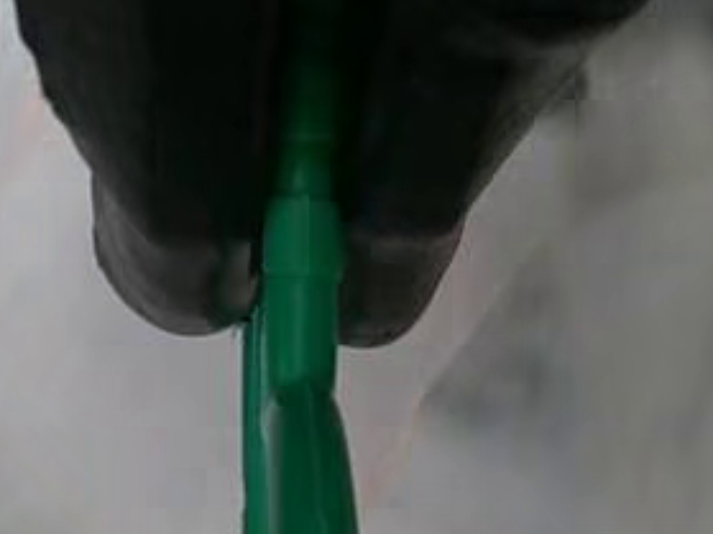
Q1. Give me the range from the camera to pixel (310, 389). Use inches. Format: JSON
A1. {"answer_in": 2.6}

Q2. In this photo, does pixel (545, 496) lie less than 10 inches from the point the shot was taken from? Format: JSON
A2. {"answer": false}

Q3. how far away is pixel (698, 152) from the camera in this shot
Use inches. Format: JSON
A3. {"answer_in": 25.6}

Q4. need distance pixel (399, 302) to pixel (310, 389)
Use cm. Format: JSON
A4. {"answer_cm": 2.4}

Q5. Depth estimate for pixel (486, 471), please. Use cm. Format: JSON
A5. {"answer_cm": 60.5}

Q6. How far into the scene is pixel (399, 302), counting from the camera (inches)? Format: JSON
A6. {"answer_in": 3.5}

